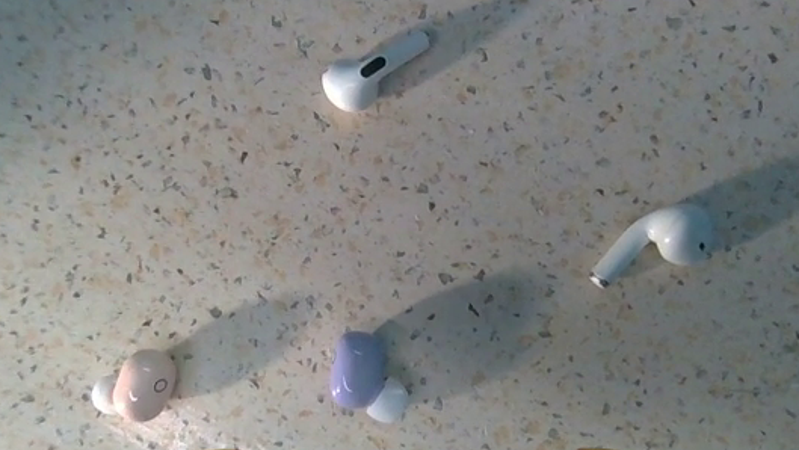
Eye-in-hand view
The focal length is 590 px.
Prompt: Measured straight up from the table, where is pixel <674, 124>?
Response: about 0.0 centimeters

